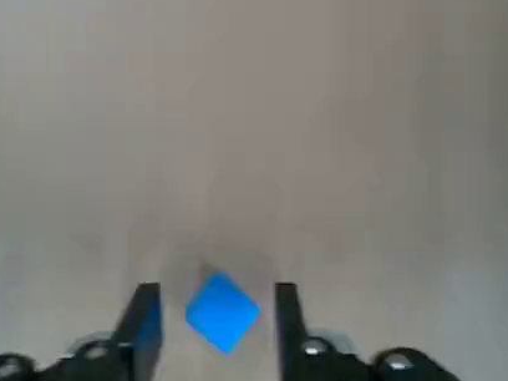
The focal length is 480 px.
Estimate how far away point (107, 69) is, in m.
0.20
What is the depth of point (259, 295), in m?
0.20
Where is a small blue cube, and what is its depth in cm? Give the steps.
Pixel: (222, 311)
Endpoints: (198, 293), (246, 331)
Size in pixels = √((246 − 198)² + (331 − 293)²) = 61 px
Physical size ≈ 2.4 cm
Depth = focal length × physical size / size in pixels = 480 × 2.4 / 61 = 18.9 cm
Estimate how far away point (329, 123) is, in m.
0.21
